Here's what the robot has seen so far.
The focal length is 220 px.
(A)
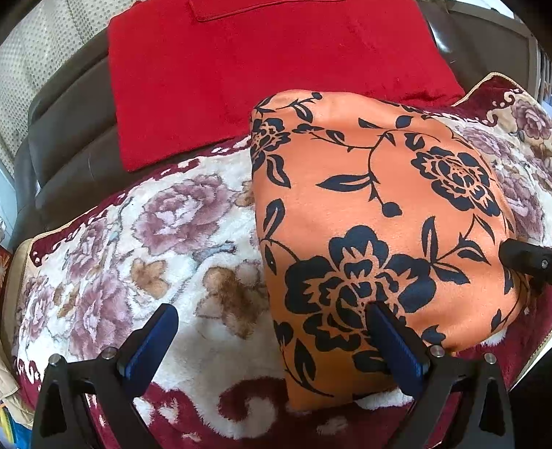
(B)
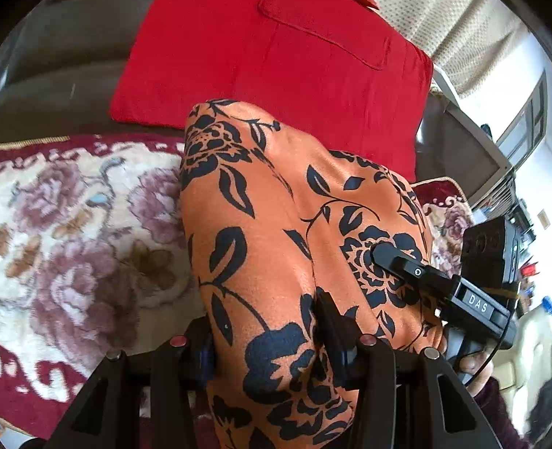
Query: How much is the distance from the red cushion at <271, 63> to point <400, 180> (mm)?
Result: 389 mm.
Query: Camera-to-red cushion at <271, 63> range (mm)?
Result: 392 mm.
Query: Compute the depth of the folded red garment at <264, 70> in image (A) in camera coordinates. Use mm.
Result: 368 mm.
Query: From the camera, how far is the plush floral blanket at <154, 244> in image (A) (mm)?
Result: 226 mm.
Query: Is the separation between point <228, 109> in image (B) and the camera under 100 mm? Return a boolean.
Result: False
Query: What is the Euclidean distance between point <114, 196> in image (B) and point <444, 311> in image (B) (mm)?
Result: 357 mm.
